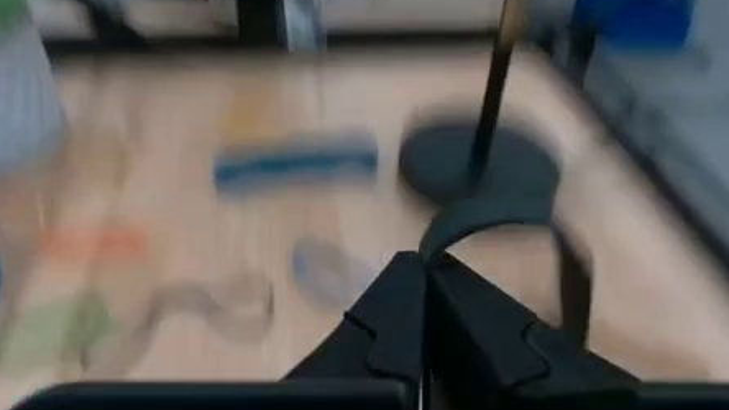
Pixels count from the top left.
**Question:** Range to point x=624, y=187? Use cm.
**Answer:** approximately 50.4 cm

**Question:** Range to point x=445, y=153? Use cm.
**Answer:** approximately 48.7 cm

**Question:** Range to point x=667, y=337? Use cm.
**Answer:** approximately 38.2 cm

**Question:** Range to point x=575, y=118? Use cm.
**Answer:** approximately 58.8 cm

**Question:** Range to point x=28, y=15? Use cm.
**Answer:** approximately 44.2 cm

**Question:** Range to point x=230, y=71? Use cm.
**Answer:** approximately 63.1 cm

